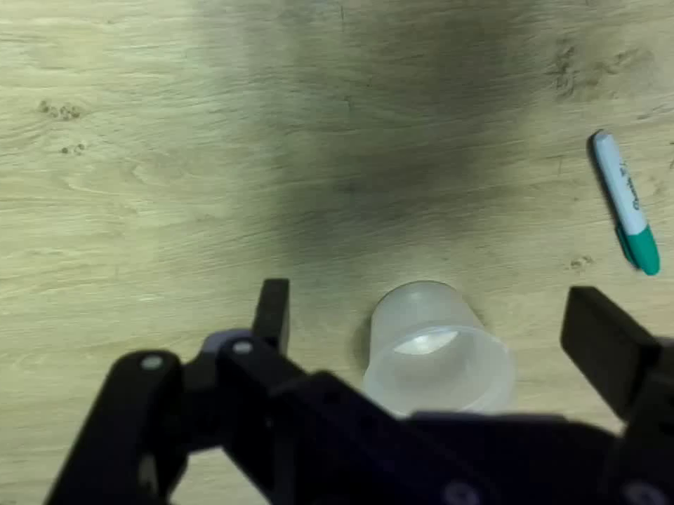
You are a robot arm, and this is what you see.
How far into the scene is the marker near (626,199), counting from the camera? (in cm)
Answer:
37.6
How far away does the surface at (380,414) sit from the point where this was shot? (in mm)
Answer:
88
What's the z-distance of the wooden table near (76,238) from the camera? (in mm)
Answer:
375
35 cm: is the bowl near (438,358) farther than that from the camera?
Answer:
Yes.
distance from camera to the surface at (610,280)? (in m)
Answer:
0.443
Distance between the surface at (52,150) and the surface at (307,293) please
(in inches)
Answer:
8.4
